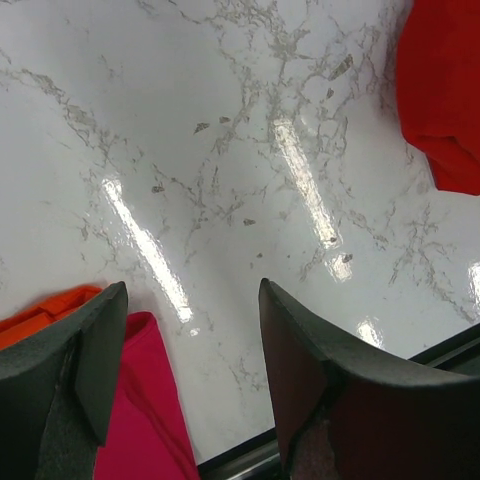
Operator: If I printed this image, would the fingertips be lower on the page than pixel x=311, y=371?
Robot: no
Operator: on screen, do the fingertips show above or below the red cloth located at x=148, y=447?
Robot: above
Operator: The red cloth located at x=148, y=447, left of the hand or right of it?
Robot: left
